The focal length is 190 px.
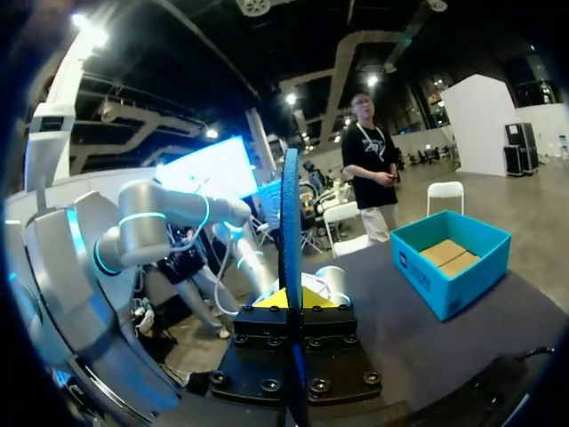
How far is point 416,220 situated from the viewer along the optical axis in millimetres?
2720

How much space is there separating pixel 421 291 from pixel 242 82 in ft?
19.593

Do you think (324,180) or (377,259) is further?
(324,180)

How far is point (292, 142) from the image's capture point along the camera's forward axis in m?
6.294

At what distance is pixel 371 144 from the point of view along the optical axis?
1.309 meters

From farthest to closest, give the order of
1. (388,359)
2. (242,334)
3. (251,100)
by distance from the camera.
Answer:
(251,100), (388,359), (242,334)

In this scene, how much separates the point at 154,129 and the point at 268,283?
5.559 m

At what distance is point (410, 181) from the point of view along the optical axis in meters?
5.221

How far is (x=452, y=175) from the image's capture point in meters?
3.916

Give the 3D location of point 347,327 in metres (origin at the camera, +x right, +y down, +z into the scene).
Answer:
(0.023, 0.050, 0.073)

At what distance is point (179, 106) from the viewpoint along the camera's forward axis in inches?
147.91

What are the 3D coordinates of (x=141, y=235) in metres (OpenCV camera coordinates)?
(-0.327, 0.035, 0.293)

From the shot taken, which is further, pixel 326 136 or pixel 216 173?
pixel 326 136

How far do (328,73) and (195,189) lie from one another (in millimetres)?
5677

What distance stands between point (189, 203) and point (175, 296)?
7.631 feet

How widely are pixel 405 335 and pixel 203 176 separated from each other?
6.373 feet

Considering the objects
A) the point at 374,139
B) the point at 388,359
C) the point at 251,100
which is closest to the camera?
the point at 388,359

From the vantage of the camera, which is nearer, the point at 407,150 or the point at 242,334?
the point at 242,334

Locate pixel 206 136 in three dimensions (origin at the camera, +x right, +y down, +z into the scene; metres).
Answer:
(-2.894, -2.637, 5.092)

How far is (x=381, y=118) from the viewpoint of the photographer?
5868mm

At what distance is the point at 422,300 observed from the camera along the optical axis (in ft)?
1.387

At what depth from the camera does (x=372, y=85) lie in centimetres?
518.7

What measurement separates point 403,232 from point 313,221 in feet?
7.628
